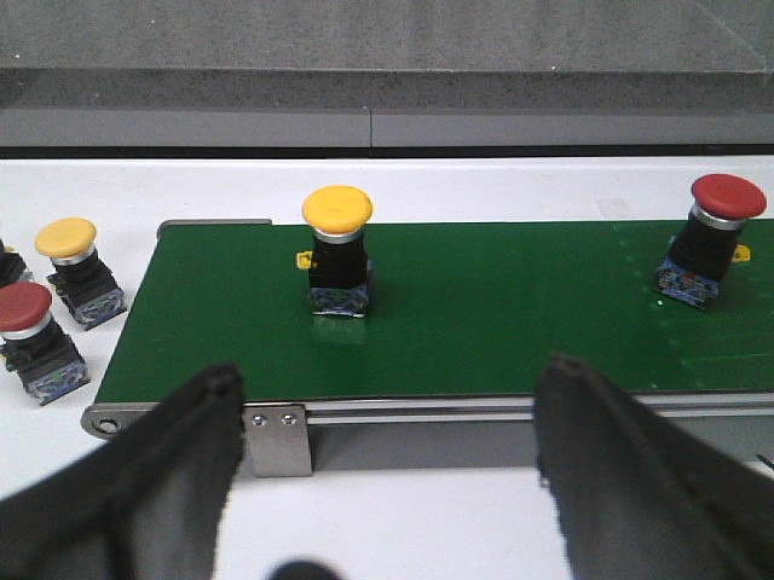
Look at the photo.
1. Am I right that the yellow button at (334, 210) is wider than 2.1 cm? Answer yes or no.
Yes
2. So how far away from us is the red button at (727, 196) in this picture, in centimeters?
Maybe 33.6 cm.
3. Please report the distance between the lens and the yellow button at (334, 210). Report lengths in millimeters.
That's 317 mm.
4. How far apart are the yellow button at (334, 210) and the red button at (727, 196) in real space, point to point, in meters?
Around 0.220 m, point to point.
